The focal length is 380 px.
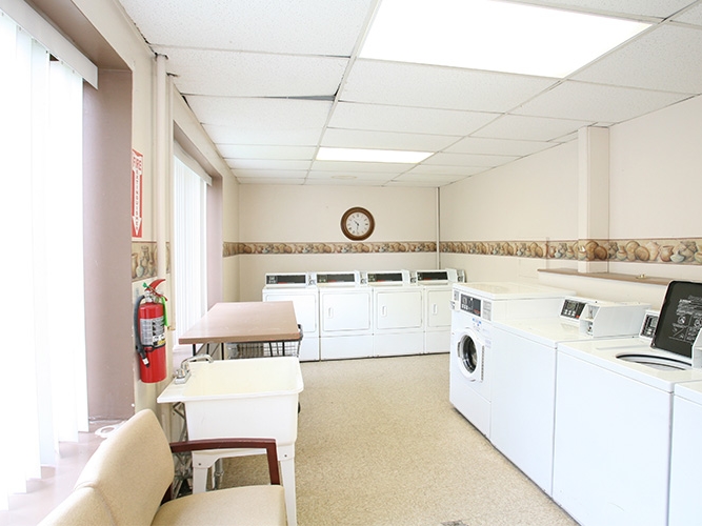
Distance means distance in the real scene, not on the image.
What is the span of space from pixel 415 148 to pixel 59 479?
3.29 m

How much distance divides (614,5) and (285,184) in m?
4.60

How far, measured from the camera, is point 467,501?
215cm

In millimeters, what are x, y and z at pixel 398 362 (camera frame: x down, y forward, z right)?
(1236, 4757, 594)

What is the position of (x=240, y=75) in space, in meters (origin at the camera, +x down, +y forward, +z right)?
(-1.00, 2.07, -0.59)

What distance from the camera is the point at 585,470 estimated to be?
1.89 m

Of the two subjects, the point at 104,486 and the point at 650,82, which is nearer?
the point at 104,486

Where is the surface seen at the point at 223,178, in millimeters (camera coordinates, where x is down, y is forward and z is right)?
(-908, 4160, -1358)

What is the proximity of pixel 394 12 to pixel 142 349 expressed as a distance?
174cm

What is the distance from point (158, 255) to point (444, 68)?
1720 millimetres

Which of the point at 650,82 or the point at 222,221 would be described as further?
the point at 222,221

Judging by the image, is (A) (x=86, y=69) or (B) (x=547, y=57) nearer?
(A) (x=86, y=69)

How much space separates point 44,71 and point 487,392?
2963mm

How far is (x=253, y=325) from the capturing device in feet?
8.94

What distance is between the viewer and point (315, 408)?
11.3ft

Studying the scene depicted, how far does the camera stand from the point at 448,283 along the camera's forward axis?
5155mm

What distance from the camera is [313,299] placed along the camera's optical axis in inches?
190

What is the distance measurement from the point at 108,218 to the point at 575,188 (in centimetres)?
334

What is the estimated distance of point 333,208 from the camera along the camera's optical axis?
5.73m

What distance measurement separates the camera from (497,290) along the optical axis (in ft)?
9.75

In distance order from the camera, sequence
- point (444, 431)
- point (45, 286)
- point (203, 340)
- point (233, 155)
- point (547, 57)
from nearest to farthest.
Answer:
point (45, 286) → point (547, 57) → point (203, 340) → point (444, 431) → point (233, 155)

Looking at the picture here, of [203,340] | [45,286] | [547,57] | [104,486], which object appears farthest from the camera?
[203,340]

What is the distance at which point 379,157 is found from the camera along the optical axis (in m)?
3.97
